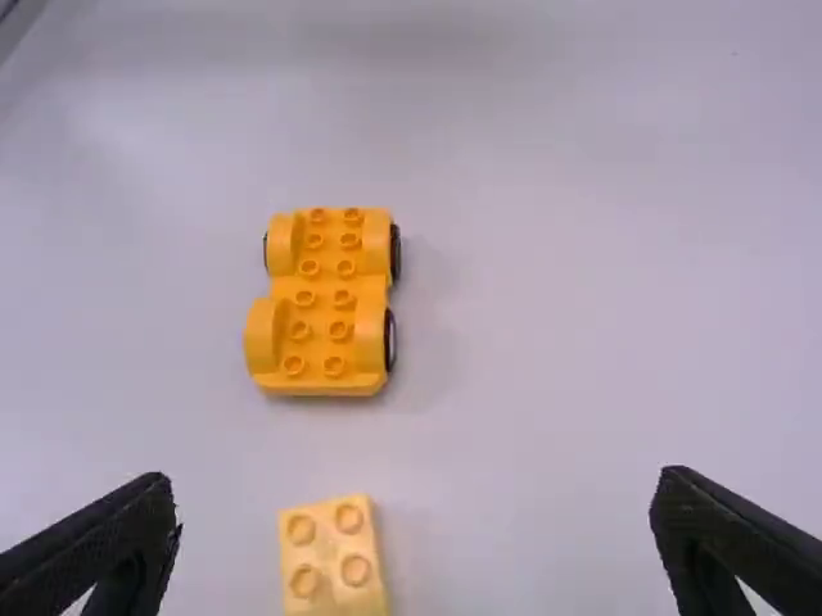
the block at (332, 571) lateral side ... left
tool tip to the block at (332, 571) along axis ... 39 mm
